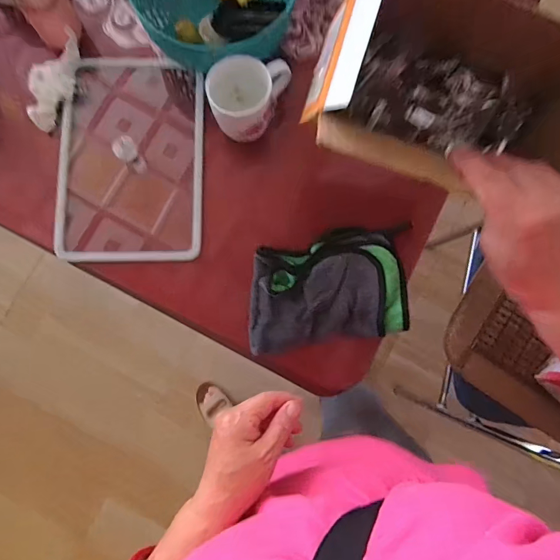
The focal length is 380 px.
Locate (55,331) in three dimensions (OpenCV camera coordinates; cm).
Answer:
(-76.1, 17.3, 130.6)

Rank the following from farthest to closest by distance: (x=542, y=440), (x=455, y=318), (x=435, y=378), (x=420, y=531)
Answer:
(x=435, y=378), (x=455, y=318), (x=542, y=440), (x=420, y=531)

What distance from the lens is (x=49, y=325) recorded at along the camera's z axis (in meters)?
1.301

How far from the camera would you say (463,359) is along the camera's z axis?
845mm

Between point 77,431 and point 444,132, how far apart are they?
1.431 meters

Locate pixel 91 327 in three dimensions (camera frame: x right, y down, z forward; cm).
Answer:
(-63.7, 15.9, 130.3)

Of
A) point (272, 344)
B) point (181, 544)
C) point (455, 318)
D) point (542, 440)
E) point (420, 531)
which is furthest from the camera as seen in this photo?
point (455, 318)

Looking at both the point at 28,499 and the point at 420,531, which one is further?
the point at 28,499

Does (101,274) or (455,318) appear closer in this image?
(101,274)

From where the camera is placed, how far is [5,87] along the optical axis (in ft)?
2.161

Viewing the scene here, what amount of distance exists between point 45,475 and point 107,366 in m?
0.411

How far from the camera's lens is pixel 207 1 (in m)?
0.581

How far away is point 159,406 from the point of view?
4.276 ft

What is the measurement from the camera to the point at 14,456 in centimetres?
130.3

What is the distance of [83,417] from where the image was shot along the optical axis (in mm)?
1309

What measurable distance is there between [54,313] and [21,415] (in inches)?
14.41

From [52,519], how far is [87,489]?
0.501 ft

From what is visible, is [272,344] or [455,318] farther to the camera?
[455,318]

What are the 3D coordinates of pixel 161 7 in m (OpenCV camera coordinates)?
(-0.169, -0.387, 0.546)

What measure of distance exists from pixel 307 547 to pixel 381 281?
13.11 inches

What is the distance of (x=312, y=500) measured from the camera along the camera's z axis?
29.8cm

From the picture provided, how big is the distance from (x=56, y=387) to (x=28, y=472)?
0.960ft

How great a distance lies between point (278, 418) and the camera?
352 mm
